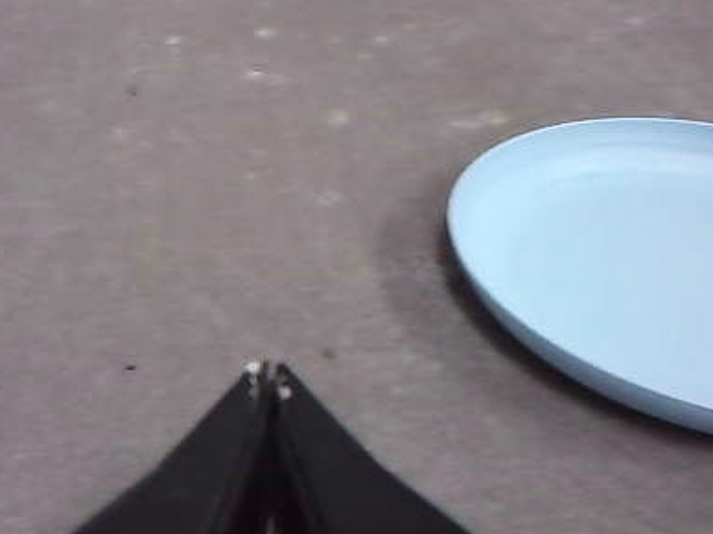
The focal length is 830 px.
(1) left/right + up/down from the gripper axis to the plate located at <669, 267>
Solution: The gripper should go 0.163 m right and 0.064 m down.
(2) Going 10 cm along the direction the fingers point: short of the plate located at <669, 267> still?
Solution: yes
